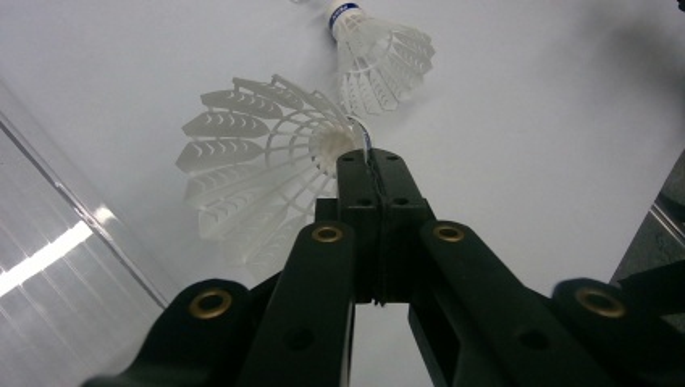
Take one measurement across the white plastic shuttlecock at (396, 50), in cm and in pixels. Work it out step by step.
True span ≈ 5.9 cm
Edges: (339, 60), (429, 45)
Span in the image = √((429 - 339)² + (60 - 45)²) = 91 px
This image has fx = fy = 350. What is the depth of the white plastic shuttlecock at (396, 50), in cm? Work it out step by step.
Distance = focal length · true span / span in the image = 350 · 5.9 / 91 = 22.7 cm
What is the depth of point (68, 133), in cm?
19.2
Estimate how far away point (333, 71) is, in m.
0.25
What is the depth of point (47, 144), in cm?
18.8
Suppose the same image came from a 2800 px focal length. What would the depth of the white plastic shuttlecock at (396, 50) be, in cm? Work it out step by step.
Distance = focal length · true span / span in the image = 2800 · 5.9 / 91 = 181.5 cm
